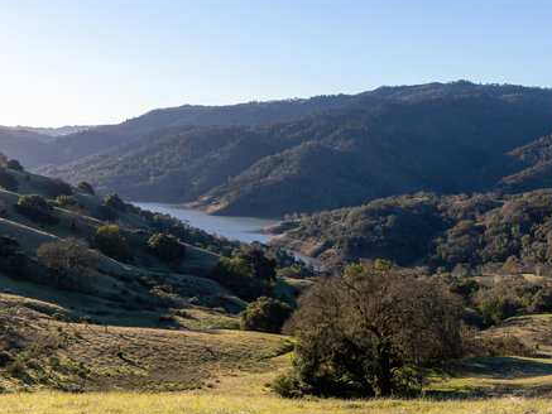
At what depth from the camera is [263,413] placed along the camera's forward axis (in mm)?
12468

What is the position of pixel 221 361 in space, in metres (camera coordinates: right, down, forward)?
(-3.54, 10.80, 34.40)

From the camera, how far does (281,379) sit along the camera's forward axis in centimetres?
2447

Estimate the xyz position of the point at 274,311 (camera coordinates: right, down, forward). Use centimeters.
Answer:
(18, 1109, 5142)

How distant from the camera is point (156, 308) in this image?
53.3m

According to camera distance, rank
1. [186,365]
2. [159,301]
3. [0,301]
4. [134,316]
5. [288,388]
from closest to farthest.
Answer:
1. [288,388]
2. [186,365]
3. [0,301]
4. [134,316]
5. [159,301]

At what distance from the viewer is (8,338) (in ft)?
104

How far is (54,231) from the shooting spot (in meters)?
78.2

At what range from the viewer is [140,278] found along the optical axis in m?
63.9

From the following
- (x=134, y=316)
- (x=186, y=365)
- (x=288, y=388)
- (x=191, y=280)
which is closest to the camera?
(x=288, y=388)

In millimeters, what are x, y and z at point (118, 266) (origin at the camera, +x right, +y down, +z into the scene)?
(-20043, 7797, 65803)

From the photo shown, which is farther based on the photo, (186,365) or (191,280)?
(191,280)

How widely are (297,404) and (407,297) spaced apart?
11667 millimetres

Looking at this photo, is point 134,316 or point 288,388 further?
point 134,316

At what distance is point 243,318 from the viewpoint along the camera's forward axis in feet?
168

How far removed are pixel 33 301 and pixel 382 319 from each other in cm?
3059

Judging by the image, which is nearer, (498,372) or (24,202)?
(498,372)

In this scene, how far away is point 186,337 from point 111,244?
4085 centimetres

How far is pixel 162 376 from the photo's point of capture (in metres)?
29.5

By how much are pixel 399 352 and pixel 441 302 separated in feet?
21.1

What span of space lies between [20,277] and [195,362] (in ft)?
93.4

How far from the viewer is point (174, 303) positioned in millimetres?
57403

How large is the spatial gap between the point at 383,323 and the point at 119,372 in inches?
622
